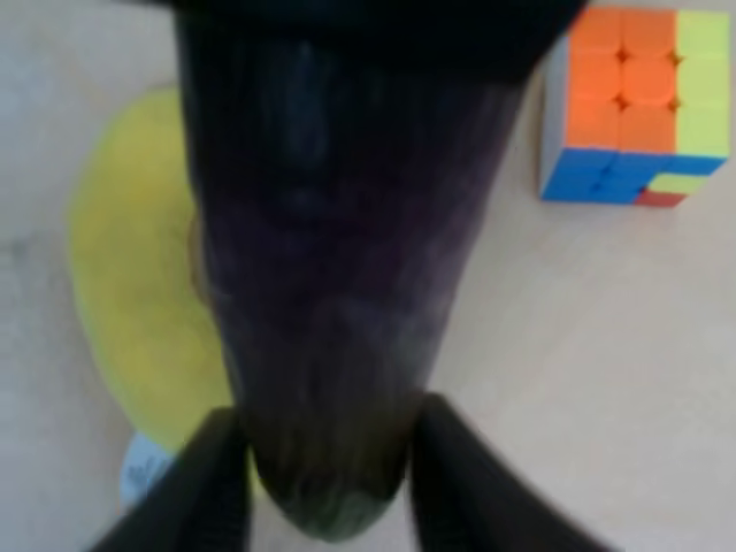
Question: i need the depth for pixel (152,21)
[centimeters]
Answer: 32 centimeters

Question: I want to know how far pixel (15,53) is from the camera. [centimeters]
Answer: 32 centimeters

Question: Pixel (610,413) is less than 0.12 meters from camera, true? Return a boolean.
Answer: false

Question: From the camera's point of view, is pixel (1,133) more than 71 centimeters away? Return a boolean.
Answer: false

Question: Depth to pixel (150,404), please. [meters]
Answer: 0.25 meters

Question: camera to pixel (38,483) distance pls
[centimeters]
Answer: 28 centimeters

